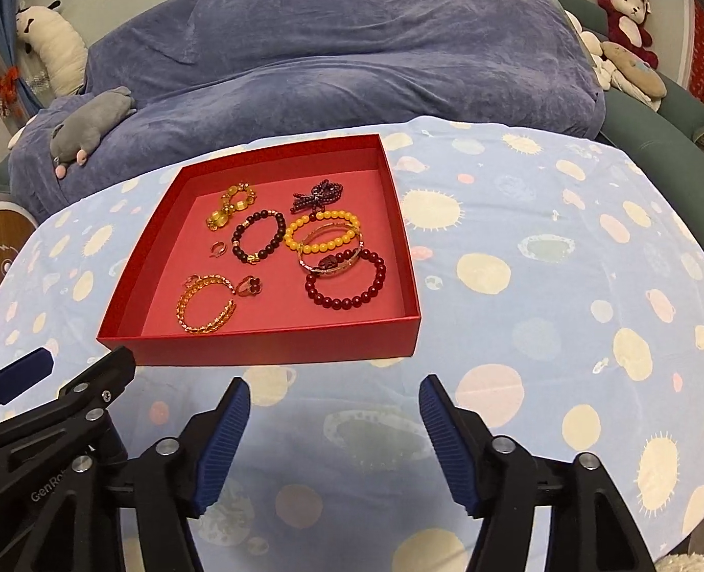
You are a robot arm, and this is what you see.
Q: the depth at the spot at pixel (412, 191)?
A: About 32.7 centimetres
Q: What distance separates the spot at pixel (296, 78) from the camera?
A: About 79.3 centimetres
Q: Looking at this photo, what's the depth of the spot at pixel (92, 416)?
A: About 6.8 centimetres
